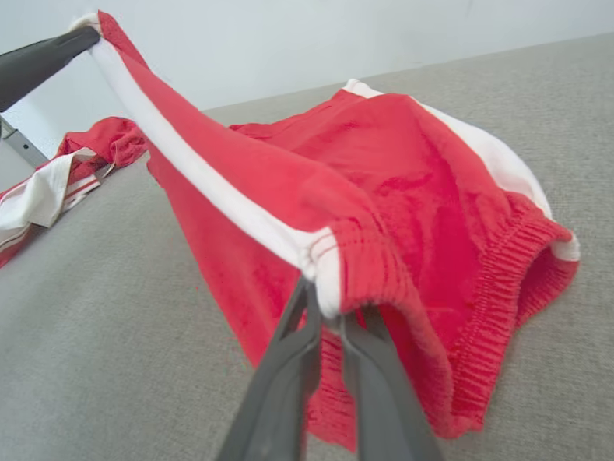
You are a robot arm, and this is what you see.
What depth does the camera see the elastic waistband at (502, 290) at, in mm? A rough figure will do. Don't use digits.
one hundred fifty-three millimetres

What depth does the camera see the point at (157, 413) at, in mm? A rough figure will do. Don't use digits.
two hundred twenty-five millimetres

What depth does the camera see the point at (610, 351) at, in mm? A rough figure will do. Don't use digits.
one hundred thirty-six millimetres

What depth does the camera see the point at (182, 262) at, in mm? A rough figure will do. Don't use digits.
three hundred seven millimetres

